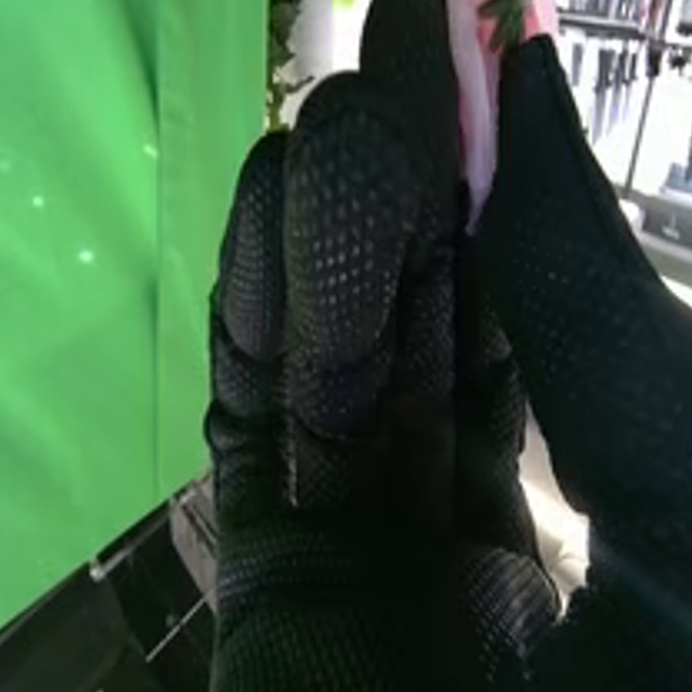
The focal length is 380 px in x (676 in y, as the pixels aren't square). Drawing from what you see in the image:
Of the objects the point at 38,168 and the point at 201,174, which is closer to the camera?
the point at 38,168

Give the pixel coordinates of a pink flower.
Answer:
[470, 74]

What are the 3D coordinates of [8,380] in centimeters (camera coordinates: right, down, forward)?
(-74.3, 4.3, 84.3)

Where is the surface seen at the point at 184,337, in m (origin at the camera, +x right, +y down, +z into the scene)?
(-0.518, -0.015, 1.222)

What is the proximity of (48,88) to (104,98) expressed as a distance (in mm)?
117

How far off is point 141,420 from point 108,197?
14.94 inches

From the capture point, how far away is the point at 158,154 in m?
1.065

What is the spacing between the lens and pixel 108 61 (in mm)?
921

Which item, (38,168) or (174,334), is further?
(174,334)

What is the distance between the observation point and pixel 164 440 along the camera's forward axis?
1220mm

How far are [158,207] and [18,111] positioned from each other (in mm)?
330

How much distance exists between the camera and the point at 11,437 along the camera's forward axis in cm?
86.2

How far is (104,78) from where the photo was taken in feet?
3.025

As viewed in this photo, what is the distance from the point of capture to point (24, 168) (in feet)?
2.674

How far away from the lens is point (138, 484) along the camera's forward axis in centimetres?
116.5

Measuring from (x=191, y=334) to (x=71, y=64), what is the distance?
52.2 centimetres

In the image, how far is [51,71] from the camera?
0.830 metres
